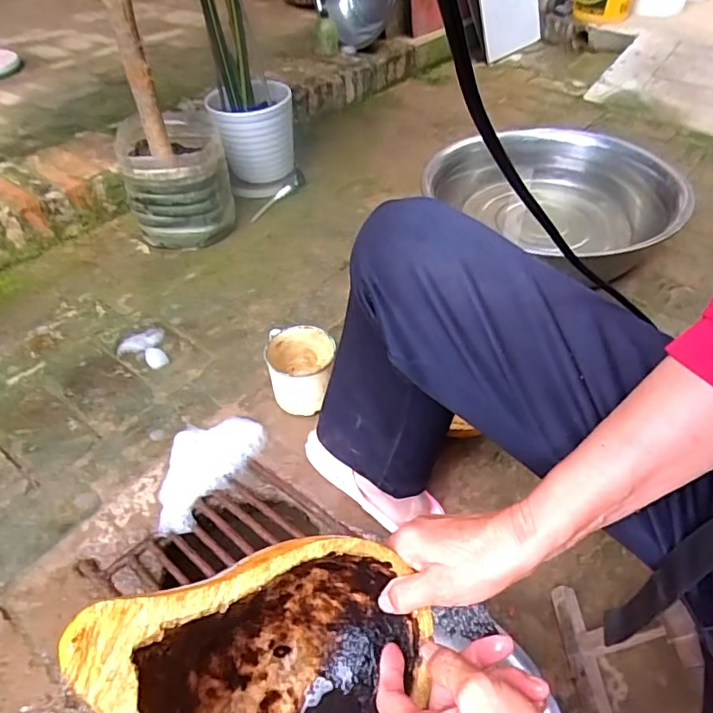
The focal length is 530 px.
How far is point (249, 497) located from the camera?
796 mm

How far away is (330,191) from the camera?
54.09 inches

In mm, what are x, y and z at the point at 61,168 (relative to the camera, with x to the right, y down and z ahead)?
(-665, -421, 1253)

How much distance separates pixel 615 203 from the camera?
3.685ft

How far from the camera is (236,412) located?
89.0 centimetres

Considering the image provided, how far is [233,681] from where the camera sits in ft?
1.202

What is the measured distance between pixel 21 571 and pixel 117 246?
0.756m

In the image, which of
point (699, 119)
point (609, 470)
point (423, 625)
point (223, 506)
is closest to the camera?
point (609, 470)

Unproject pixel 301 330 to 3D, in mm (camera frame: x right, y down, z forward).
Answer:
(-90, -42, 886)

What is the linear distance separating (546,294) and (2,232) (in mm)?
1159

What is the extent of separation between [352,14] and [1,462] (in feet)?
5.776

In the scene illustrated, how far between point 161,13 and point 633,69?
1779 millimetres

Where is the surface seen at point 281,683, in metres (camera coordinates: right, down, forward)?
(-0.056, 0.245, 0.385)

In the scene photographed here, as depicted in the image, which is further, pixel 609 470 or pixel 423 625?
pixel 423 625

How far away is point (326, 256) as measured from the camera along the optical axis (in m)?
1.212

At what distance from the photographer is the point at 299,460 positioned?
825mm

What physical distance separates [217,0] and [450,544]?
218.9cm

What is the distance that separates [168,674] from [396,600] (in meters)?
0.150

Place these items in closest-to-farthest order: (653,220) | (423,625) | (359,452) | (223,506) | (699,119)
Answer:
1. (423,625)
2. (359,452)
3. (223,506)
4. (653,220)
5. (699,119)

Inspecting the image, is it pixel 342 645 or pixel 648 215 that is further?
pixel 648 215

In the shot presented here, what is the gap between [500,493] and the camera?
77.0 cm

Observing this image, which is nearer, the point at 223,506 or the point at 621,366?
the point at 621,366

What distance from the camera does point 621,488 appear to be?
31.9 cm
